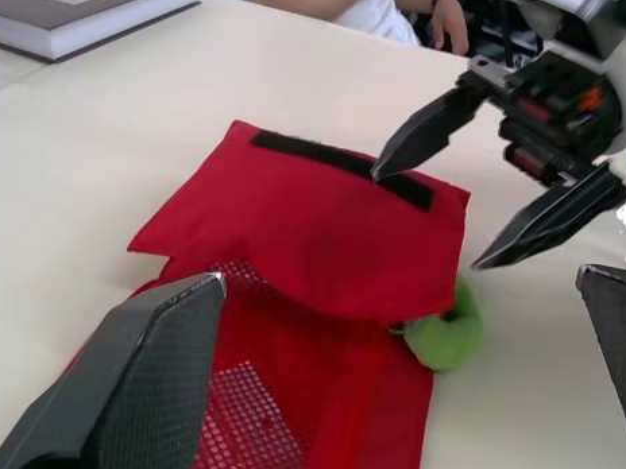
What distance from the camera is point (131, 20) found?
0.61 meters

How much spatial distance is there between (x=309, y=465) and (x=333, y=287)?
0.09 metres

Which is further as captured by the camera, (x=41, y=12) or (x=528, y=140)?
(x=41, y=12)

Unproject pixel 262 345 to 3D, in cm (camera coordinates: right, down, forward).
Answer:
(-2.6, 5.9, 28.3)

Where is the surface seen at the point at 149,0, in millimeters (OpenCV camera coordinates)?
(-188, -269, 623)

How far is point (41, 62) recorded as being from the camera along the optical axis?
1.736ft

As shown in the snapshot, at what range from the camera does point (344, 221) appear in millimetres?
291

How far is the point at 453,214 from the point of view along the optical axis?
306mm

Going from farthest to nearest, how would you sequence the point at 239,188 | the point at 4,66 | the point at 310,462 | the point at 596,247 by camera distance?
1. the point at 4,66
2. the point at 596,247
3. the point at 239,188
4. the point at 310,462

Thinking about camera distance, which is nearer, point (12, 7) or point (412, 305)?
point (412, 305)

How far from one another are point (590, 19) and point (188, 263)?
0.721 feet

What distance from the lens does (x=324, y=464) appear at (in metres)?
0.24

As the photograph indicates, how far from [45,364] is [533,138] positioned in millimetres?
274

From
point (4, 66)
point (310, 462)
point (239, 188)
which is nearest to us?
point (310, 462)

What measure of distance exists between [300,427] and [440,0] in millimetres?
1199

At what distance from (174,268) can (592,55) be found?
9.24 inches

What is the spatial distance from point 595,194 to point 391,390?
14.1 cm

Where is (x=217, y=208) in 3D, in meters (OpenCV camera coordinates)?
(-0.051, -0.014, 0.294)

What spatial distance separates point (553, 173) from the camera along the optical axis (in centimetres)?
27.2

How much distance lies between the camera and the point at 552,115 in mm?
252

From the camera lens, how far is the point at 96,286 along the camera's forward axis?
0.31 metres

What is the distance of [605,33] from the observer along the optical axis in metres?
0.22

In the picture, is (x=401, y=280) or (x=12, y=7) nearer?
(x=401, y=280)
